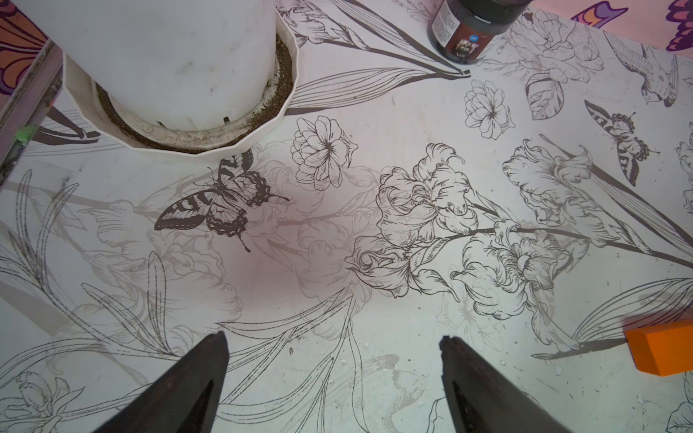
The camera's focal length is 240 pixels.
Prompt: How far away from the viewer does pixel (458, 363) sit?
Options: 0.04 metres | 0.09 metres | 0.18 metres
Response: 0.09 metres

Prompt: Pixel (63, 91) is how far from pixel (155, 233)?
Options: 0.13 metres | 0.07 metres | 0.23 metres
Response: 0.13 metres

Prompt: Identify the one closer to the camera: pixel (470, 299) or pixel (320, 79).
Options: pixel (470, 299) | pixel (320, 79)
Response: pixel (470, 299)

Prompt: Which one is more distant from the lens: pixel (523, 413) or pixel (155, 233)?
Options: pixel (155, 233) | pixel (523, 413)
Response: pixel (155, 233)

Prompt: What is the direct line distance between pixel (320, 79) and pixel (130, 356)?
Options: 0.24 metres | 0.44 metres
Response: 0.24 metres

